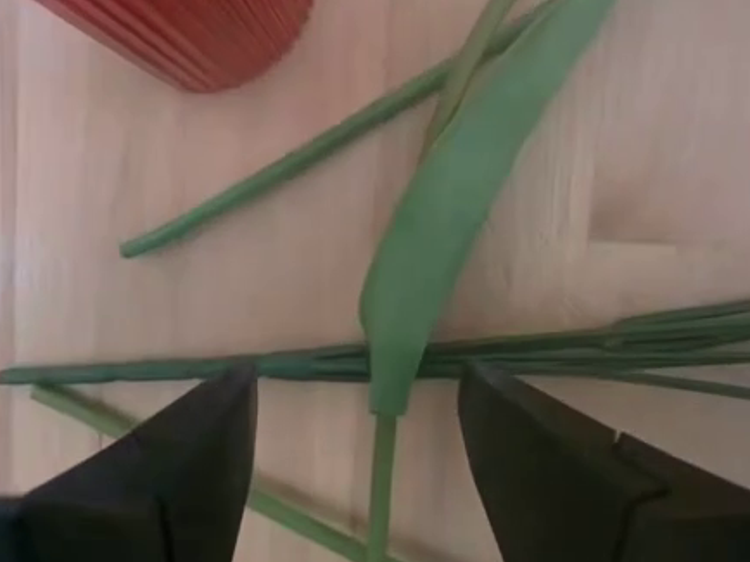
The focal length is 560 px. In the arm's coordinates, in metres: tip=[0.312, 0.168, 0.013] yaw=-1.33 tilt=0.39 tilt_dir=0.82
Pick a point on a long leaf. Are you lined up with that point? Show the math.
Long leaf: at (462, 177)
Where the gripper would land: (371, 378)
Gap right in the picture ≈ 0.019 m
Gap up in the picture ≈ 0.042 m
Picture right, in the arm's axes = (cos(yaw), sin(yaw)) = (cos(-1.33), sin(-1.33)) = (0.238, -0.971)
Picture up, in the arm's axes = (-sin(yaw), cos(yaw)) = (0.971, 0.238)
Move = gap right × picture right + gap up × picture up = 0.019 × (0.238, -0.971) + 0.042 × (0.971, 0.238) = (0.045, -0.008) m
Goal = tip + move = (0.312, 0.168) + (0.045, -0.008) = (0.357, 0.160) m
Distance to move = √(0.045² + (-0.008)²) = 0.046 m
Lined up (within 0.02 m)? 0.046 ≥ 0.02, so no
